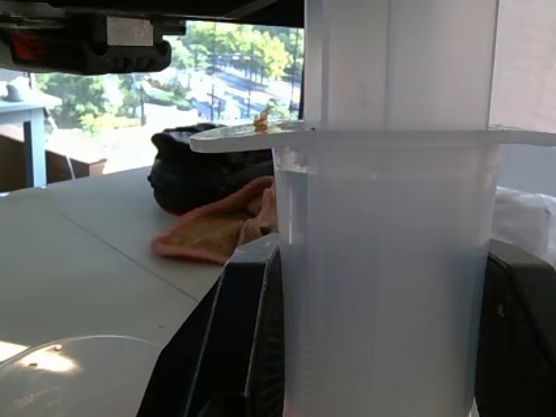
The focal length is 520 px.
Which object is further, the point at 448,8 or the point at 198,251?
the point at 198,251

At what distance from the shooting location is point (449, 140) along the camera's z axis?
74 mm

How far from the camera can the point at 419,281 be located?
0.078 metres

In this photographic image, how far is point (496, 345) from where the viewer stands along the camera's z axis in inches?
2.94

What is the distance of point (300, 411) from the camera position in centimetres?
8.8

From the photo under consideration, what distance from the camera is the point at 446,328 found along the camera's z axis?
80 mm

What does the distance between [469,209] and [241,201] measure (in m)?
0.548

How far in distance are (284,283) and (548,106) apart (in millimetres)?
793

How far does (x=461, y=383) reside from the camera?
0.272 ft

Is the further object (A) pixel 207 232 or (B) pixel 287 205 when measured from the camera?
(A) pixel 207 232

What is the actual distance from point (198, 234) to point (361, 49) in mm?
517

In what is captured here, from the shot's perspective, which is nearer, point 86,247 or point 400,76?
point 400,76

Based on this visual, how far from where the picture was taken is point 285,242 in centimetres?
8.5

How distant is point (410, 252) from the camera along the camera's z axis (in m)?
0.077

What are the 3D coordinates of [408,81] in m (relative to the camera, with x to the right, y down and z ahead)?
(0.019, -0.019, 0.076)

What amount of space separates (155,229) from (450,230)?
1.845ft

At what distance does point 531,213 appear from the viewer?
0.637 metres

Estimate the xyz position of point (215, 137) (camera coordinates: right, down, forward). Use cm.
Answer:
(-1.0, -1.1, 8.0)

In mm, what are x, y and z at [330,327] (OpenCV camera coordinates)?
(8, 19, 83)

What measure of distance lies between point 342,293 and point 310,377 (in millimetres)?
17
